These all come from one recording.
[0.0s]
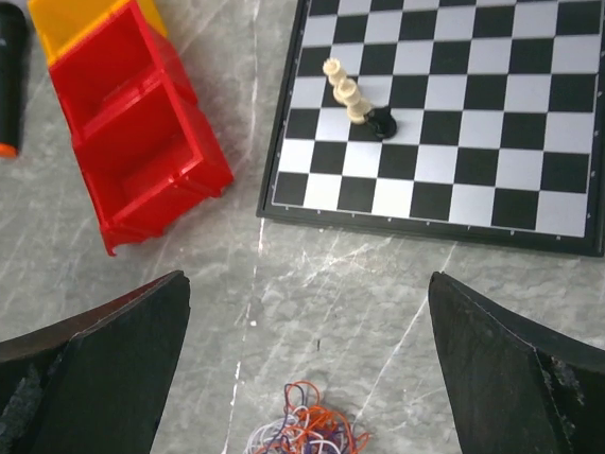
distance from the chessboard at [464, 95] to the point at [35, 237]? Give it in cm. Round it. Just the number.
58
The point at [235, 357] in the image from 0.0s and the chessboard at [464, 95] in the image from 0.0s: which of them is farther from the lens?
point at [235, 357] in the image from 0.0s
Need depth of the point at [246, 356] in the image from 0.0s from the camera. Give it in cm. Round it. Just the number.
44
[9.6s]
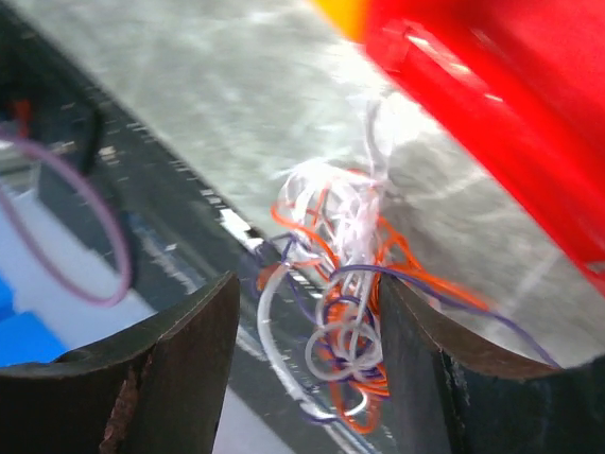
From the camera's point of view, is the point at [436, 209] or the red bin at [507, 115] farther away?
point at [436, 209]
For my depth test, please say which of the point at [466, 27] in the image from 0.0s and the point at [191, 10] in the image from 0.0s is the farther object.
point at [191, 10] in the image from 0.0s
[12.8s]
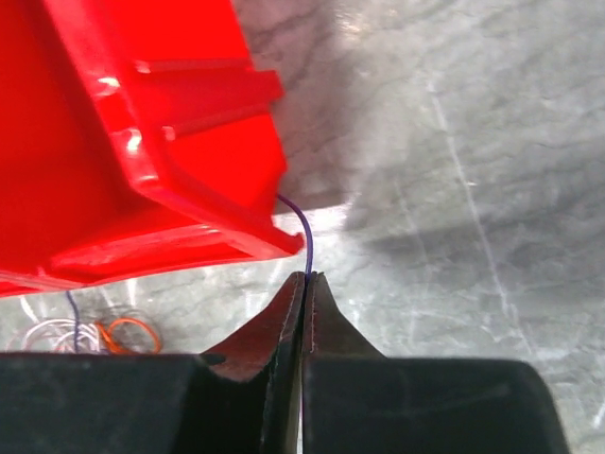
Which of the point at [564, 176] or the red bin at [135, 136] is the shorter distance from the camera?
red bin at [135, 136]
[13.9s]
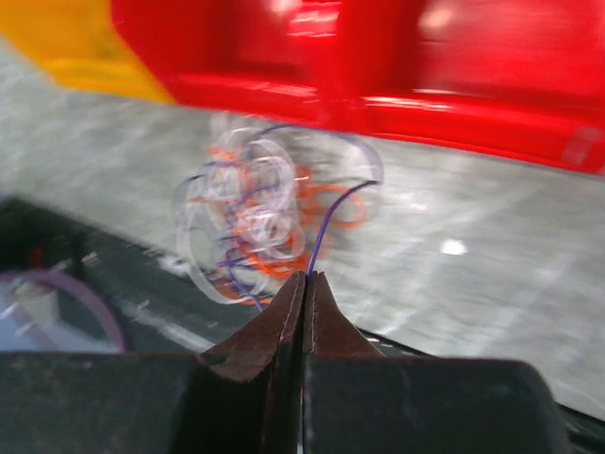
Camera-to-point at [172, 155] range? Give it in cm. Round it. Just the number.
33
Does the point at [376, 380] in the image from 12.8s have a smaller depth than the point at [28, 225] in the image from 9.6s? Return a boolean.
true
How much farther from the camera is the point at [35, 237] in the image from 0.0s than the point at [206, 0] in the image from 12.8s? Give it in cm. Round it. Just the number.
47
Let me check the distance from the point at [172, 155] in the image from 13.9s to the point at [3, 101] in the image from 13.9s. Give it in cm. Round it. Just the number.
23
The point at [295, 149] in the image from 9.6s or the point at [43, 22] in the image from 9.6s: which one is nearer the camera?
point at [295, 149] in the image from 9.6s
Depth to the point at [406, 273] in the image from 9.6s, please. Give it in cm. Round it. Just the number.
19
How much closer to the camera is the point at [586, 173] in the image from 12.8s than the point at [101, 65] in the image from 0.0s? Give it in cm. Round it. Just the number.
41
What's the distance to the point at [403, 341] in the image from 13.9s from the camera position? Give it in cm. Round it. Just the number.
27
